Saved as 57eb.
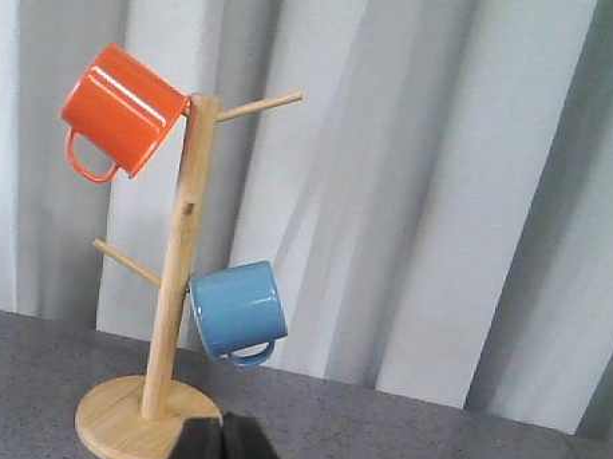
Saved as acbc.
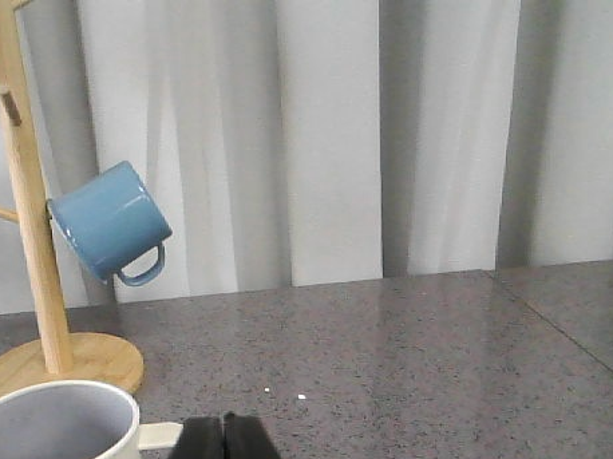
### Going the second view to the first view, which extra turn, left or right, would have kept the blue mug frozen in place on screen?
Right

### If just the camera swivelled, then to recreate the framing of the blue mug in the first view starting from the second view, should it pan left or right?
Left

